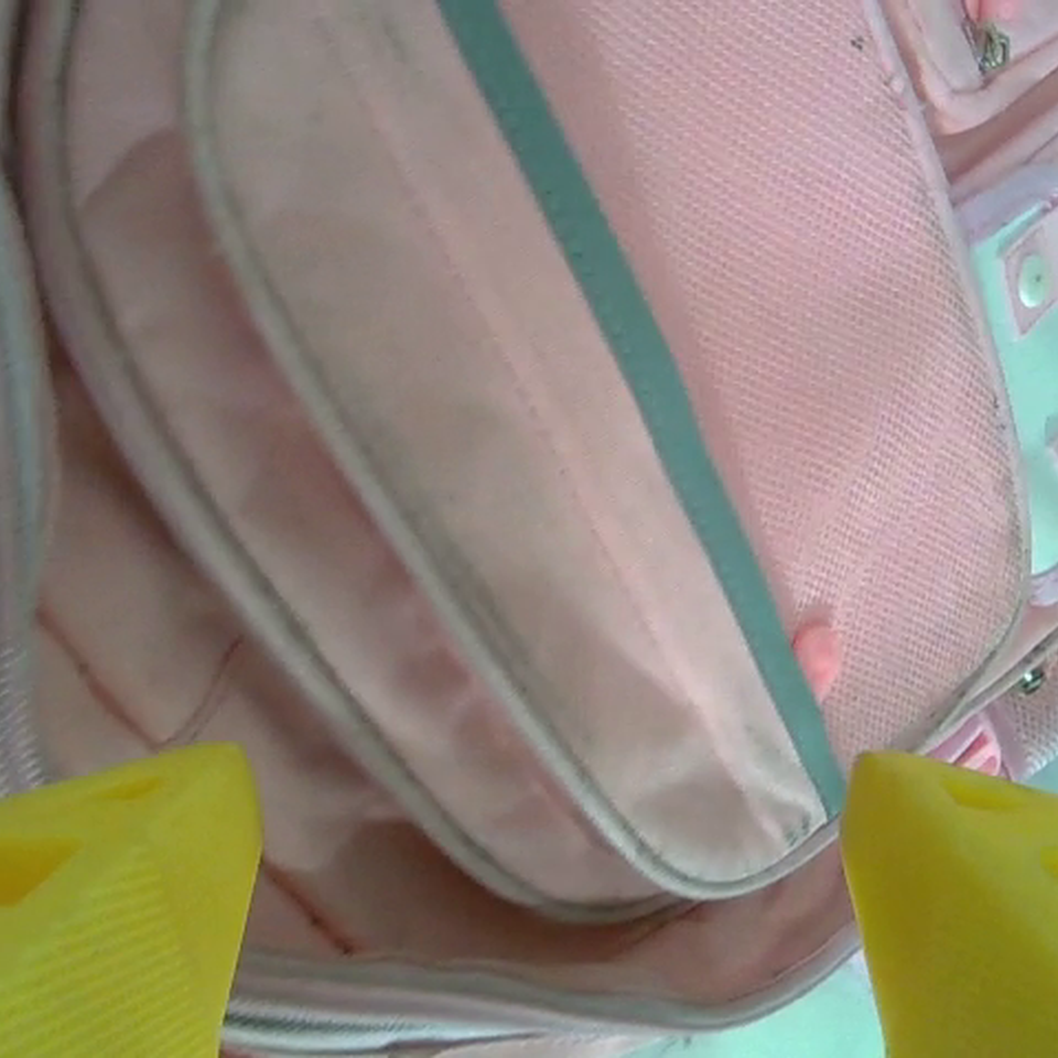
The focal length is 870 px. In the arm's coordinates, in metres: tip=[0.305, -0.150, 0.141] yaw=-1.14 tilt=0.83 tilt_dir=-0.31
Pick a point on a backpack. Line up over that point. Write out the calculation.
Backpack: at (569, 424)
Going straight down, the gripper lands at: (314, 710)
Gap right in the picture ≈ 0.036 m
Gap up in the picture ≈ 0.052 m
Picture right, in the arm's axes = (cos(yaw), sin(yaw)) = (cos(-1.14), sin(-1.14)) = (0.418, -0.909)
Picture up, in the arm's axes = (-sin(yaw), cos(yaw)) = (0.909, 0.418)
Move = gap right × picture right + gap up × picture up = 0.036 × (0.418, -0.909) + 0.052 × (0.909, 0.418) = (0.062, -0.011) m
Goal = tip + move = (0.305, -0.150) + (0.062, -0.011) = (0.367, -0.161) m
Distance to move = √(0.062² + (-0.011)²) = 0.063 m
Lined up to begin with (within 0.02 m)? 0.063 ≥ 0.02, so no
